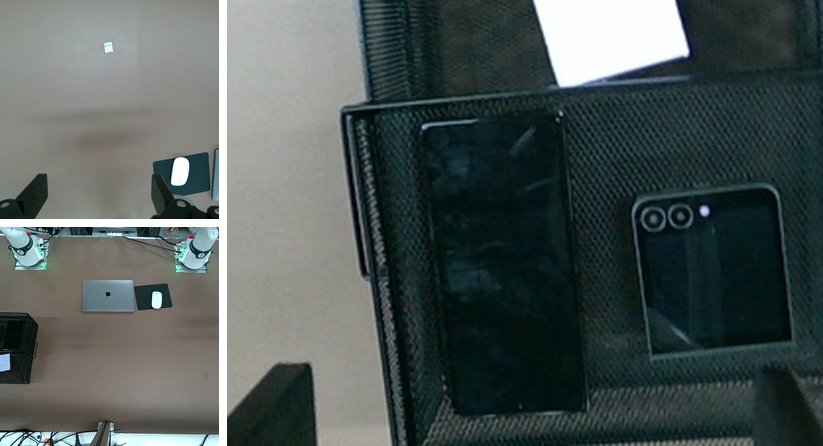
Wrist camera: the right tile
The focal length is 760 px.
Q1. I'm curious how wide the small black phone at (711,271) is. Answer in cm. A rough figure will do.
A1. about 7 cm

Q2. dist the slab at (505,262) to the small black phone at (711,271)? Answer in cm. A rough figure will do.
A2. about 10 cm

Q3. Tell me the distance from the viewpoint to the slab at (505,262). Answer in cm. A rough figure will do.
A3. about 38 cm

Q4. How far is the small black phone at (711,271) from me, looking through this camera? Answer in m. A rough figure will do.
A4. about 0.37 m

